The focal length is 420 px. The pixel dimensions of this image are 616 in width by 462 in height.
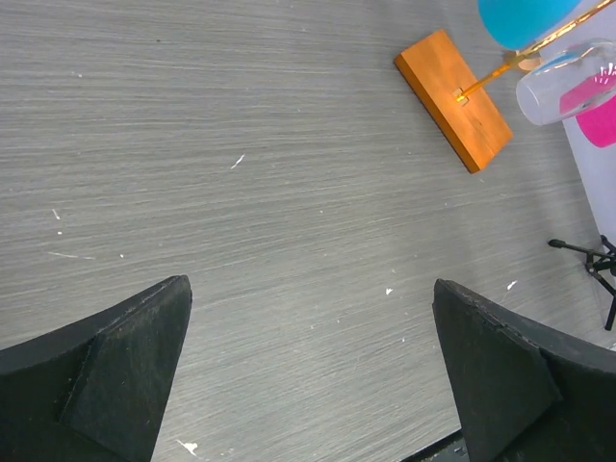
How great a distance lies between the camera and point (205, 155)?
0.456 metres

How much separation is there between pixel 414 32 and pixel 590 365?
0.697 metres

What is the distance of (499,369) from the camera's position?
0.093 meters

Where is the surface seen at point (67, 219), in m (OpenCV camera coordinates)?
(-0.219, -0.010, 0.383)

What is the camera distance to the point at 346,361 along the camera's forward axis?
0.473 metres

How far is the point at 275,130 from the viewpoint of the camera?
503 mm

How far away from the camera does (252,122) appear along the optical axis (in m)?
0.491

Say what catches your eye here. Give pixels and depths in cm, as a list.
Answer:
- small black tripod [612, 265]: 67.8 cm
- rack [453, 111]: 62.5 cm

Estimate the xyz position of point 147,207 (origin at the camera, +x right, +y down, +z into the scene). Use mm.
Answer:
(-159, -23, 416)

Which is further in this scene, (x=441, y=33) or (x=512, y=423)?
(x=441, y=33)

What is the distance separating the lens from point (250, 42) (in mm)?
517

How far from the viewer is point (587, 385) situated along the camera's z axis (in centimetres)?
6.3

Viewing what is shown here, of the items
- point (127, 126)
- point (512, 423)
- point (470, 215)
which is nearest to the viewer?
point (512, 423)

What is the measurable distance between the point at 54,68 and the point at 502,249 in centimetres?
62.1

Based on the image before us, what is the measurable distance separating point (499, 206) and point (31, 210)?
617 mm

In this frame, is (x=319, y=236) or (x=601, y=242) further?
(x=601, y=242)

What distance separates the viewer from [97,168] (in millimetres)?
404

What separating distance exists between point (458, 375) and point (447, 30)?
72.3 cm
